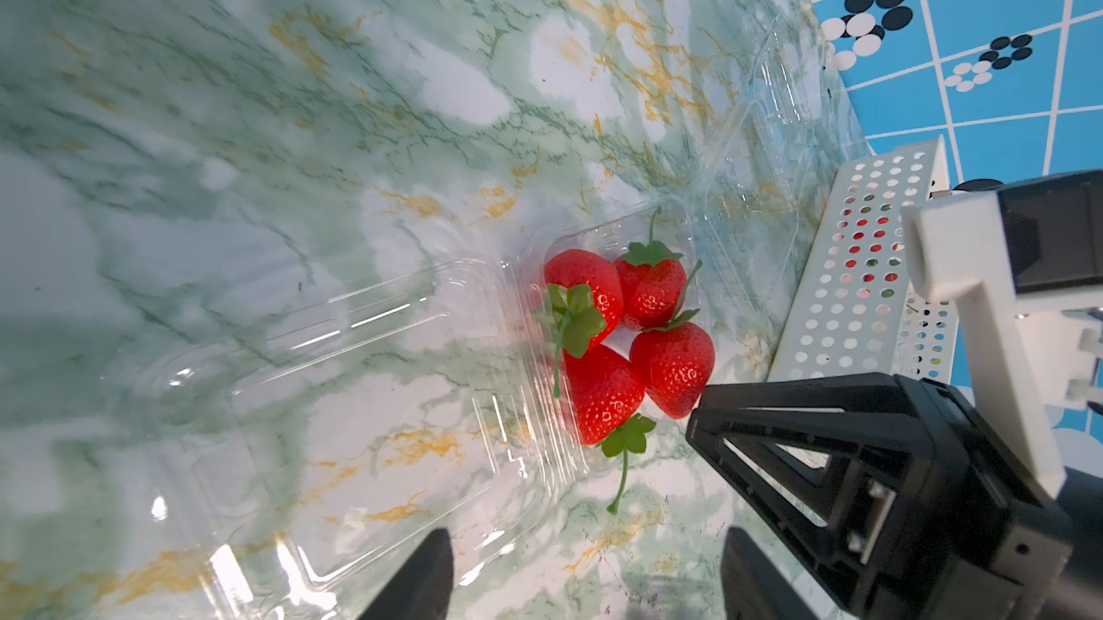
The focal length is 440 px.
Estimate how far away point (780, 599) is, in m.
0.07
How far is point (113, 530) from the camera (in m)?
0.11
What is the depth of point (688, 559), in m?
0.29
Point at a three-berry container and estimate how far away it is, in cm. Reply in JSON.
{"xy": [366, 417], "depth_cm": 15.1}
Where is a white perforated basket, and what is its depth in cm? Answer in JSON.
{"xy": [858, 323], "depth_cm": 33.4}
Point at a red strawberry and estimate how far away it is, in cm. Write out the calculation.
Location: (674, 356)
Edges: (645, 385), (713, 344)
Span in the image = √((713 − 645)² + (385 − 344)²) = 79 px
Actual span ≈ 3.7 cm
Depth = focal length × actual span ÷ span in the image = 440 × 3.7 ÷ 79 = 20.6 cm
